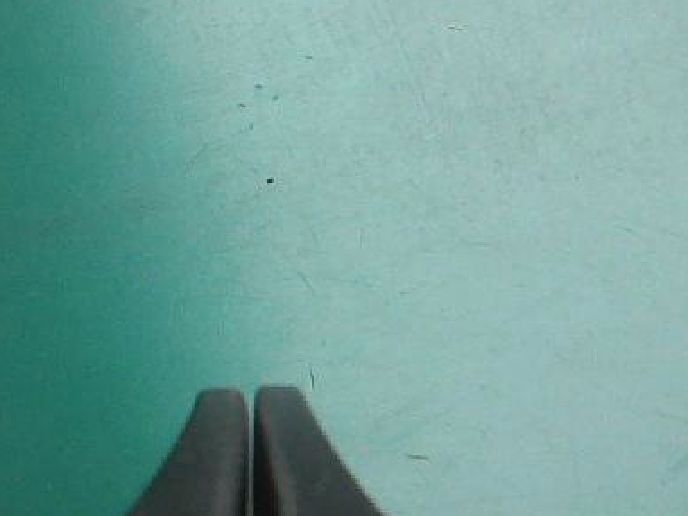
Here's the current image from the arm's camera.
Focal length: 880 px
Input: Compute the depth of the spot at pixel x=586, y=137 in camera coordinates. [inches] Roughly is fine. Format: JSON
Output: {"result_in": 16}
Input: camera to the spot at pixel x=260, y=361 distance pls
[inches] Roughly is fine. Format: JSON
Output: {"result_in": 14}
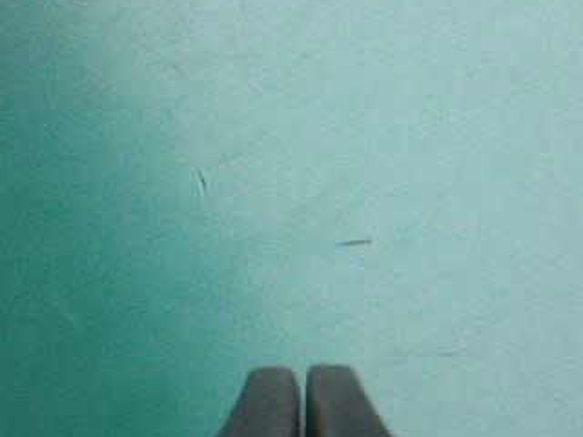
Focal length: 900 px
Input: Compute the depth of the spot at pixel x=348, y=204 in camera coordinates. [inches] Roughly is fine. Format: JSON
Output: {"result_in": 10}
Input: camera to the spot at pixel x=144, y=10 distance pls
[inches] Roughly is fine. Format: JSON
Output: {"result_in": 12}
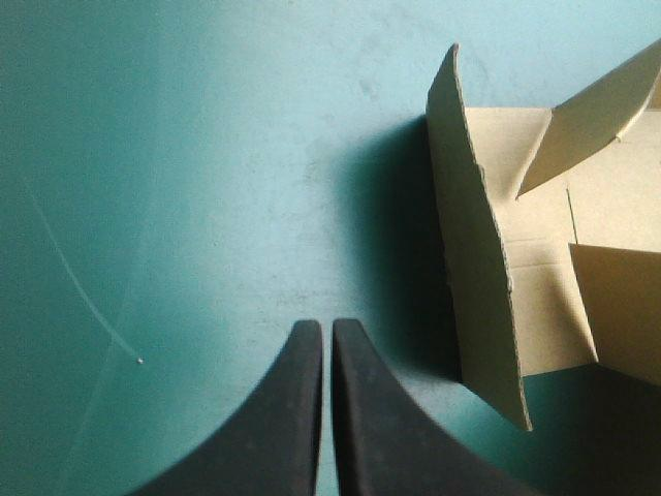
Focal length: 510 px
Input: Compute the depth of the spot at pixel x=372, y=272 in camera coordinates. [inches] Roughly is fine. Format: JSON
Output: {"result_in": 12}
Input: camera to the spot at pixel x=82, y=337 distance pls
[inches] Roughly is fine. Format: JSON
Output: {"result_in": 10}
